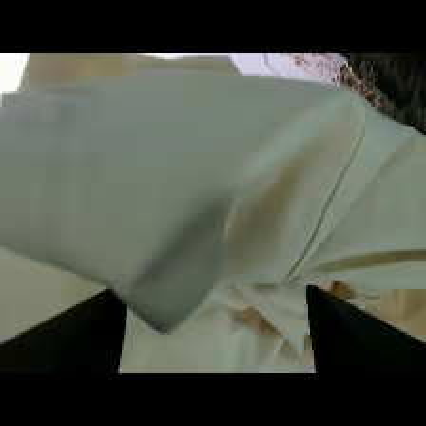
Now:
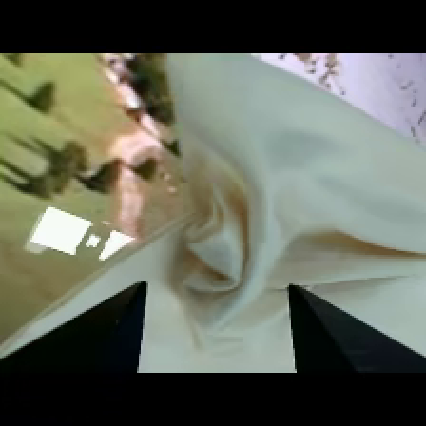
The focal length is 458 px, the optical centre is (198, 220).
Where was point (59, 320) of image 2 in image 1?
out of view
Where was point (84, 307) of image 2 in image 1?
out of view
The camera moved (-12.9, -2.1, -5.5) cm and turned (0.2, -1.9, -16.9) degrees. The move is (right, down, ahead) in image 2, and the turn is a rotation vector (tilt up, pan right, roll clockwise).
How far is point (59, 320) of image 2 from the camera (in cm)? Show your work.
In image 1: out of view, so can't triangulate
Estimated depth ≈ 20.6 cm
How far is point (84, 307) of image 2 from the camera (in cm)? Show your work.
In image 1: out of view, so can't triangulate
Estimated depth ≈ 21.0 cm
